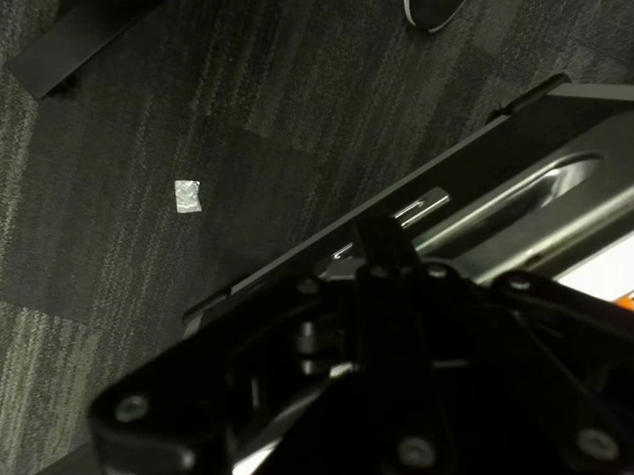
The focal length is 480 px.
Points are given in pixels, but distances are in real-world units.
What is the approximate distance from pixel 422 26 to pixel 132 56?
543 mm

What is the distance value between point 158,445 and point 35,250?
3.527ft

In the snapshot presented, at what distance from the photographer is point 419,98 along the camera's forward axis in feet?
3.096

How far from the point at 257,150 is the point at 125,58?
29.6 centimetres

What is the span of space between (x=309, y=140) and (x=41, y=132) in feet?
1.700

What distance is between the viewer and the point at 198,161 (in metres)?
0.956

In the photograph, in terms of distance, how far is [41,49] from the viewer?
0.859 metres

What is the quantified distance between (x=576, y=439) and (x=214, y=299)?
37.53 inches

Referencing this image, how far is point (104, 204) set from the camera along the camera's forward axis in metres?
0.972

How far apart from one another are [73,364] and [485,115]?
1.016 m

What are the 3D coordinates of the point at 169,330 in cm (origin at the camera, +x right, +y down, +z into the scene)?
(-32.1, 20.2, 104.9)

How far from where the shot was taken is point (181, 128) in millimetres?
939

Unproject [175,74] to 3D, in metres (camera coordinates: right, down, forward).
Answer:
(-0.268, -0.310, 0.915)

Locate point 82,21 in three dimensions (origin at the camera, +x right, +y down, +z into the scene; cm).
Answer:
(-41.2, -38.1, 85.0)

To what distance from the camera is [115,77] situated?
911 millimetres

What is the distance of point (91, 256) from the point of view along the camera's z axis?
1.000 m

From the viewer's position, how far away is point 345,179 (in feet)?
3.195

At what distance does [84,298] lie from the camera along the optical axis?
1024 millimetres
